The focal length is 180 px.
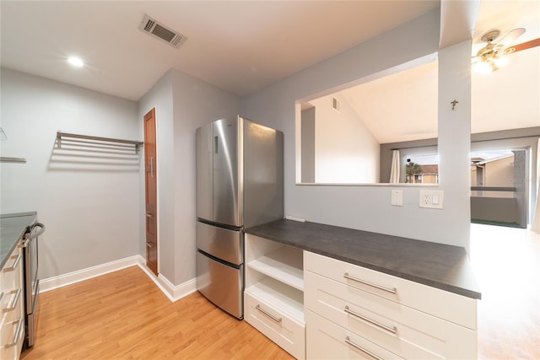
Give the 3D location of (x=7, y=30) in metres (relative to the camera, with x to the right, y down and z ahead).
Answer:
(-2.00, -1.13, 1.39)

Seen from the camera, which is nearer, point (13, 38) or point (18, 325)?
point (18, 325)

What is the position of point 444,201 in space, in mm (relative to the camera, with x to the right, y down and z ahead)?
(1159, 140, 1218)

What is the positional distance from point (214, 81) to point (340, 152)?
7.73ft

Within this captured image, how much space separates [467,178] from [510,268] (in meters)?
2.47

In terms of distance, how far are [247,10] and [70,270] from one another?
3328 millimetres

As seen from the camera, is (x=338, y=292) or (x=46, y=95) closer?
(x=338, y=292)

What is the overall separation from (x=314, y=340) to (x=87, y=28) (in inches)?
108

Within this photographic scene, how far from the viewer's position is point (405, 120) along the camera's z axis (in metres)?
3.97

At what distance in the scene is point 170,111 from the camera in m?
1.94

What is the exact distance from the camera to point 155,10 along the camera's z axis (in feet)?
4.14

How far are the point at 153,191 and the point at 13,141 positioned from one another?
4.58 ft

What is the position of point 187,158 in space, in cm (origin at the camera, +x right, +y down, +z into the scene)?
(-91, -23, 202)

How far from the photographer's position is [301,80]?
1954 mm

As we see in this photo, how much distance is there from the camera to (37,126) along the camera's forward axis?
2.03m

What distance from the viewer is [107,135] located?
248cm

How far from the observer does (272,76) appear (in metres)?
2.09

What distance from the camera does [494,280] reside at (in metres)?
2.13

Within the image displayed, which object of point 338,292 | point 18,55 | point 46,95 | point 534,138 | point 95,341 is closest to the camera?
point 338,292

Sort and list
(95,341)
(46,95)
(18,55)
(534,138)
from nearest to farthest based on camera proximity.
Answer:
(95,341)
(18,55)
(46,95)
(534,138)

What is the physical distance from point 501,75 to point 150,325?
15.8 feet

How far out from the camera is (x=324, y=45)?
5.28 ft

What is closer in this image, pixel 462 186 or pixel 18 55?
pixel 462 186
